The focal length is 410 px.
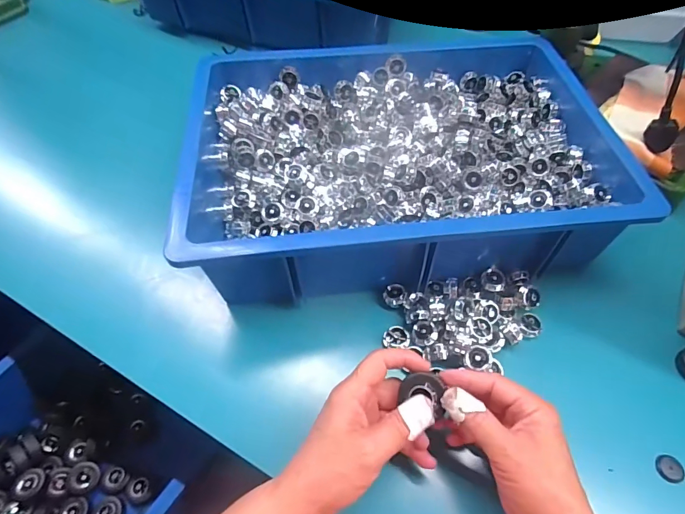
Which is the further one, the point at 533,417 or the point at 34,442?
the point at 34,442

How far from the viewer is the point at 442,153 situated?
18.91 inches

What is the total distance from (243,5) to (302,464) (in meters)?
0.715

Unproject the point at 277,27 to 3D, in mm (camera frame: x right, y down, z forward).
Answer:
(-108, -393, 719)

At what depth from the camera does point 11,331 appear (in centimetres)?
106.6

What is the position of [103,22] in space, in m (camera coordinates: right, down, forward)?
(-0.573, -0.566, 1.044)

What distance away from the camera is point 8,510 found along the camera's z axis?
21.48 inches

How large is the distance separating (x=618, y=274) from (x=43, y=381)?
2.717 feet

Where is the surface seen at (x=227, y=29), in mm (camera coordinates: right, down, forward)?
(-208, -414, 772)

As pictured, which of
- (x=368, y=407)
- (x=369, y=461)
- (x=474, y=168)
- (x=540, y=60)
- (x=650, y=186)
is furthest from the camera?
(x=540, y=60)

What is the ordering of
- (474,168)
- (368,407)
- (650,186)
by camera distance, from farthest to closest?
(474,168)
(650,186)
(368,407)

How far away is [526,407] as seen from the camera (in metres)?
0.299

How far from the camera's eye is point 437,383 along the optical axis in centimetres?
31.9

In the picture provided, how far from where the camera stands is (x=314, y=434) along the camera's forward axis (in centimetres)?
29.7

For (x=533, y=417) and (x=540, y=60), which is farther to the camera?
(x=540, y=60)

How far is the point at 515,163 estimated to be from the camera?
1.618ft

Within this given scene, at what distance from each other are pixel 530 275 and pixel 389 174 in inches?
7.47

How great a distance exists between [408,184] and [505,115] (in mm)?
198

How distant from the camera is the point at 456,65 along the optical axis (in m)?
0.586

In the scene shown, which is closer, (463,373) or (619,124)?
(463,373)

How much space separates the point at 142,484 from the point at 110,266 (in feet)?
1.656

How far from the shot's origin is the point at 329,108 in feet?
1.748

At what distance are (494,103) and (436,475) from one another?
1.526 feet
